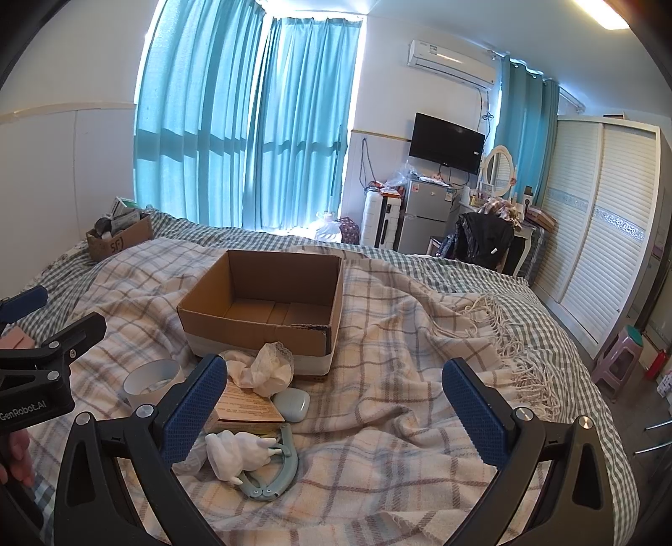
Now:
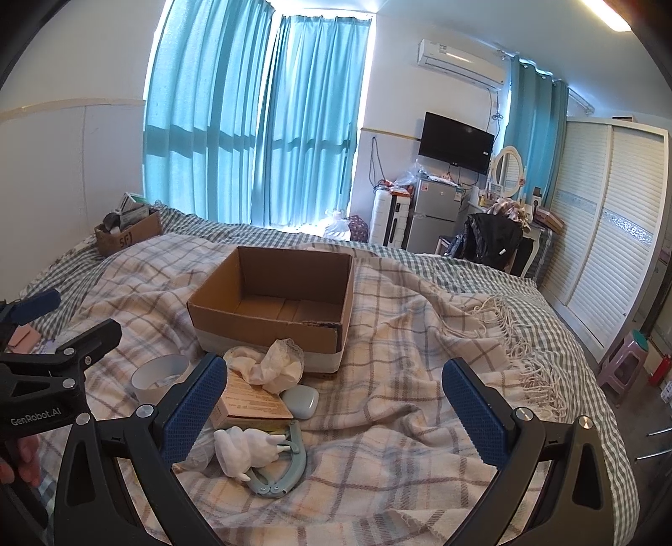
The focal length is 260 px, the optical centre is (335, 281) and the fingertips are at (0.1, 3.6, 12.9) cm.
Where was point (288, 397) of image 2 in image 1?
[279, 400]
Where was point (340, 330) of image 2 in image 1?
[329, 333]
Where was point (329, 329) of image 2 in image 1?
[317, 332]
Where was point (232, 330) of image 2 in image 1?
[222, 334]
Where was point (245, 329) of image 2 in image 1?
[235, 333]
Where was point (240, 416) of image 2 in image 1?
[231, 420]
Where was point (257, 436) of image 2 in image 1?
[248, 439]
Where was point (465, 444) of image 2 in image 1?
[457, 444]
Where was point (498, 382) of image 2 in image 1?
[490, 382]
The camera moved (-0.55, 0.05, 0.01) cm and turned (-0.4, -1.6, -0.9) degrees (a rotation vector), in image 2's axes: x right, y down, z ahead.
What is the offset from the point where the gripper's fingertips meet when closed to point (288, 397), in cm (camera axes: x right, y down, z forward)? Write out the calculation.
Match in image 1: (279, 400)
Lens distortion: small
Without the rotation = (279, 400) rotated by (0.4, 1.6, 0.9) degrees = (285, 396)
Disparity in x = 285 − 288 = -3 px, too small to triangulate
Depth ≈ 31.1 cm
Right of the camera ≈ -6.2 cm
Down from the camera ≈ 15.1 cm
Offset = (right, down, depth) − fingertips = (-6.2, 15.1, 31.1) − (0.1, 3.6, 12.9) = (-6.3, 11.5, 18.2) cm
Is that point where the fingertips would close? no
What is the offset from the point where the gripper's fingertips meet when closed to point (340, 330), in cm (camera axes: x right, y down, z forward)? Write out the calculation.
Match in image 1: (329, 333)
Lens distortion: small
Without the rotation = (329, 333) rotated by (0.4, 1.6, 0.9) degrees = (335, 331)
Disparity in x = 335 − 340 = -5 px, too small to triangulate
Depth ≈ 30.4 cm
Right of the camera = (x − centre x) × depth / focal length = (340 − 335) × 30.4 / 260 = 0.6 cm
Down from the camera = (y − centre y) × depth / focal length = (330 − 281) × 30.4 / 260 = 5.7 cm
Offset = (right, down, depth) − fingertips = (0.6, 5.7, 30.4) − (0.1, 3.6, 12.9) = (0.5, 2.1, 17.5) cm
Is that point where the fingertips would close? no
